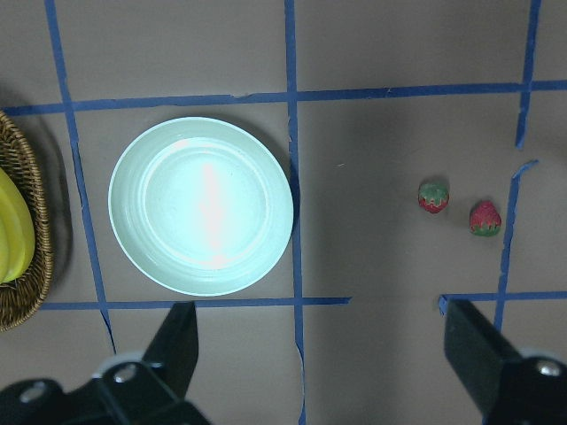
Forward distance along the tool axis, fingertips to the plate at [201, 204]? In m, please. Approx. 0.302 m
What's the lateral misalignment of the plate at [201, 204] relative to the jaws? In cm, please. 11.7 cm left
